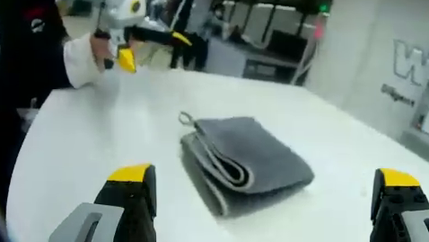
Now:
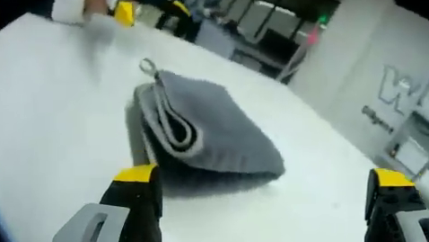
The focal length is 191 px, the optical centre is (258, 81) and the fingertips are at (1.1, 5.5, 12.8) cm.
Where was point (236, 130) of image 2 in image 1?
[273, 156]
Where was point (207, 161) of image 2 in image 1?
[258, 186]
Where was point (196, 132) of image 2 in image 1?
[247, 170]
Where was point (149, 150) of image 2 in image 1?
[214, 190]
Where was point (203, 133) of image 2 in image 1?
[251, 169]
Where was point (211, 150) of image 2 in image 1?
[259, 180]
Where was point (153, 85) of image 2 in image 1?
[195, 134]
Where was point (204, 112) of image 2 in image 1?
[244, 146]
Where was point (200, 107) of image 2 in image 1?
[240, 143]
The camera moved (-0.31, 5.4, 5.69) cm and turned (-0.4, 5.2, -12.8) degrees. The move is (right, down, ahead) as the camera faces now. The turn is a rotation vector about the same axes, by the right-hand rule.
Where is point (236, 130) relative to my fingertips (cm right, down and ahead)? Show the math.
Same point in image 1: (273, 156)
Lens distortion: too large to triangulate
Depth ≈ 23.2 cm
Right of the camera ≈ -2.7 cm
Down from the camera ≈ 6.1 cm
Offset = (right, down, depth) - fingertips = (-2.7, 6.1, 23.2) - (1.1, 5.5, 12.8) = (-3.8, 0.6, 10.4) cm
Between the fingers? no
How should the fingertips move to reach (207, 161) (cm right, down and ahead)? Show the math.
Same point in image 1: (258, 186)
Lens distortion: too large to triangulate
Depth ≈ 14.5 cm
Right of the camera ≈ -4.2 cm
Down from the camera ≈ 6.6 cm
Offset = (right, down, depth) - fingertips = (-4.2, 6.6, 14.5) - (1.1, 5.5, 12.8) = (-5.3, 1.1, 1.7) cm
Between the fingers? no
